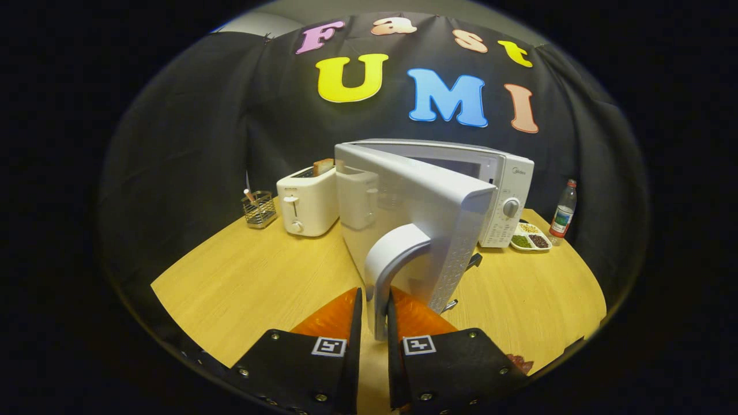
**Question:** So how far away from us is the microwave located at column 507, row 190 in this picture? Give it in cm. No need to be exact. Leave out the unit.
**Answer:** 29

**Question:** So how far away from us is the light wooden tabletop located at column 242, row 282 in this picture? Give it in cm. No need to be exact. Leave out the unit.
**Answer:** 30

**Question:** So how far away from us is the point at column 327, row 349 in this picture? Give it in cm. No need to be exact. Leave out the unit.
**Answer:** 6

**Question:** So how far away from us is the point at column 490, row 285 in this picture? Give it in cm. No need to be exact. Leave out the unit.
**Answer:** 28

